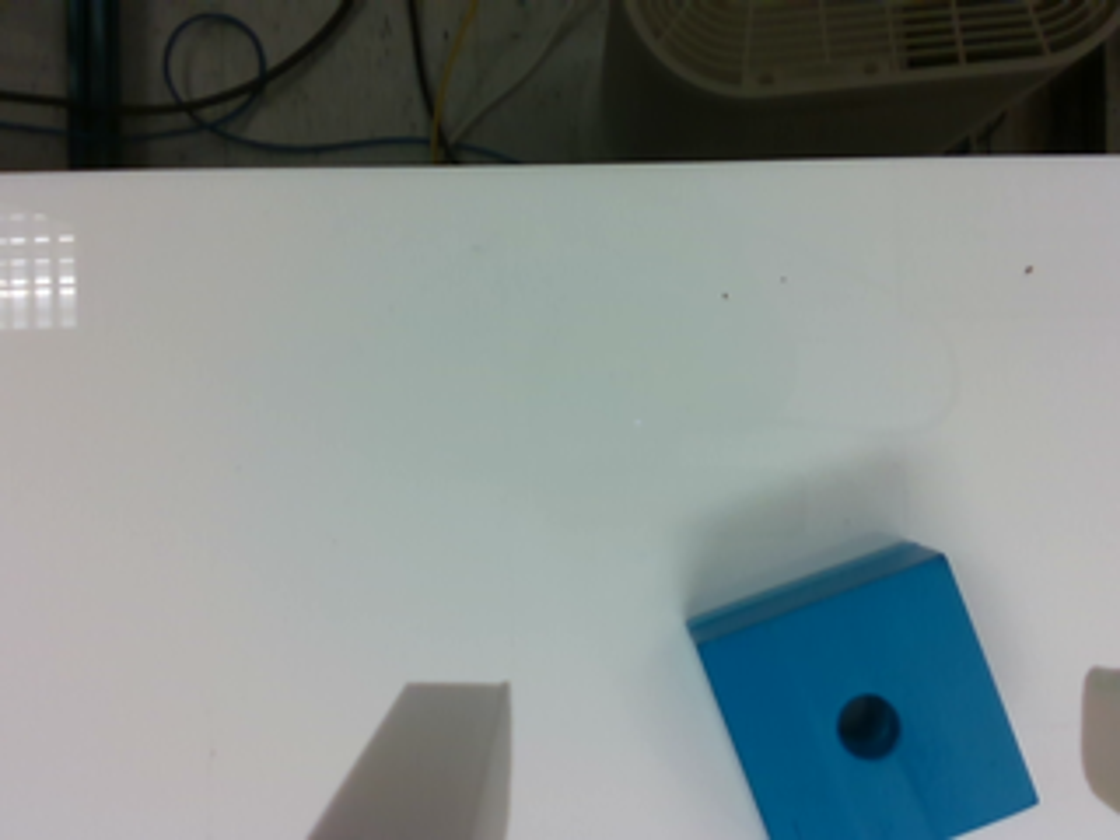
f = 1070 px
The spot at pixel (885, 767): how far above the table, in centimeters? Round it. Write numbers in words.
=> Three centimetres
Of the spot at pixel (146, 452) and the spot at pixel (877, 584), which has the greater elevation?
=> The spot at pixel (877, 584)
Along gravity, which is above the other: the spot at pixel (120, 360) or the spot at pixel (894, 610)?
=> The spot at pixel (894, 610)
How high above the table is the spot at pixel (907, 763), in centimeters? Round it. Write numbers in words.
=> Three centimetres
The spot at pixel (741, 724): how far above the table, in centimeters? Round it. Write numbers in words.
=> Three centimetres
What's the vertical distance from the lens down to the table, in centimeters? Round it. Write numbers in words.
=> Thirty-one centimetres
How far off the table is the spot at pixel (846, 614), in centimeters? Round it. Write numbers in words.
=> Three centimetres
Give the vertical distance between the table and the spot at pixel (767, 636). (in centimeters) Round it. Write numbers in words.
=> Three centimetres
